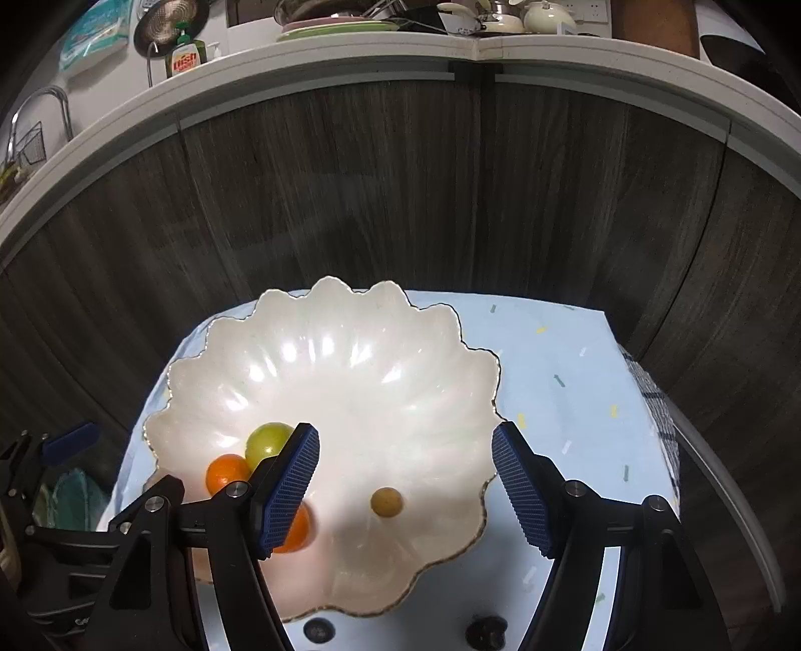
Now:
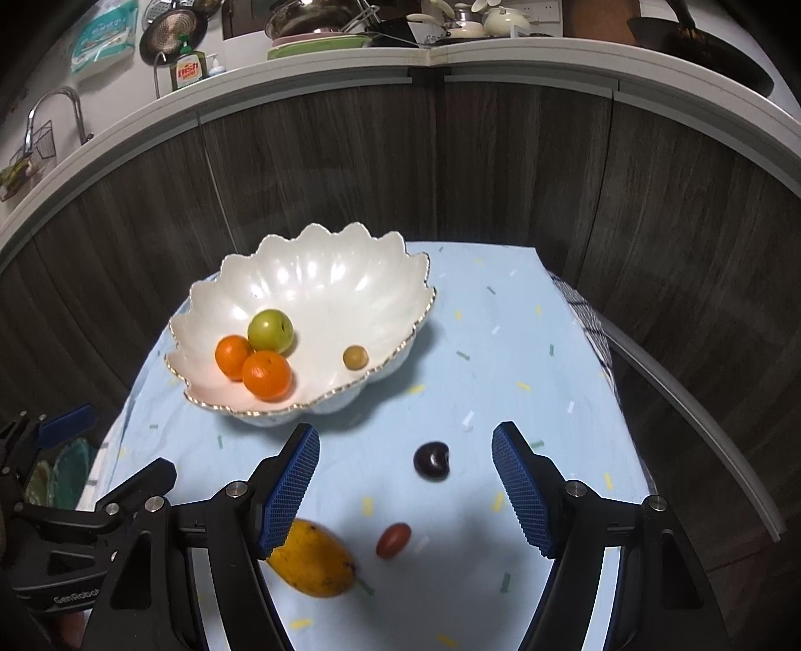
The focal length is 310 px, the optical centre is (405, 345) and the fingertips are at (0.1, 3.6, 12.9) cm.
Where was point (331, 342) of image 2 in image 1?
[357, 464]
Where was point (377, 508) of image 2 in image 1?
out of view
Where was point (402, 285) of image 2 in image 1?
[453, 386]
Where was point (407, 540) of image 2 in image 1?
out of view
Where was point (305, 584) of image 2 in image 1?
out of view
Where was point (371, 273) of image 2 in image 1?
[409, 358]
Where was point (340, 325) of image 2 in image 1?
[367, 431]
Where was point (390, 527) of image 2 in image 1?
out of view
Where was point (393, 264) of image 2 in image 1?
[440, 351]
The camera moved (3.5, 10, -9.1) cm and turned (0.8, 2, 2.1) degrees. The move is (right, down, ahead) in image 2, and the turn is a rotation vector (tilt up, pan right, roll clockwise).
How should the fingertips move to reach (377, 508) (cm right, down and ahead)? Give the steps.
Match in image 1: out of view, so can't triangulate
Depth by eye ≈ 20.5 cm
Right of the camera ≈ -2.0 cm
Down from the camera ≈ 12.0 cm
From the fingertips = (right, down, depth) - fingertips = (-2.0, 12.0, 20.5) - (0.1, 3.6, 12.9) = (-2.1, 8.4, 7.6) cm
Is that point where the fingertips would close? no
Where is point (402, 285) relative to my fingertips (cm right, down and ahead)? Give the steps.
Match in image 1: (453, 386)
Lens distortion: small
With the camera's turn undone = (453, 386) rotated by (-0.8, -2, -2.1) degrees = (444, 389)
Parallax in y = 389 - 285 = 104 px
Pixels from centre = 389 - 345 = 44 px
Depth = (focal length · move down - pixels from centre · move ahead) / parallax = (310 · 10 - 44 · (-9.1)) / 104 = (3100 - (-400.4)) / 104 = 3500.4 / 104 = 33.7 cm
Right of the camera = (x - centre x) · depth / focal length = (402 - 405) · 33.7 / 310 = -0.3 cm
Down from the camera = (y - centre y) · depth / focal length = (285 - 345) · 33.7 / 310 = -6.5 cm
From the fingertips = (right, down, depth) - fingertips = (-0.3, -6.5, 33.7) - (0.1, 3.6, 12.9) = (-0.4, -10.1, 20.8) cm
Is that point where the fingertips would close? no
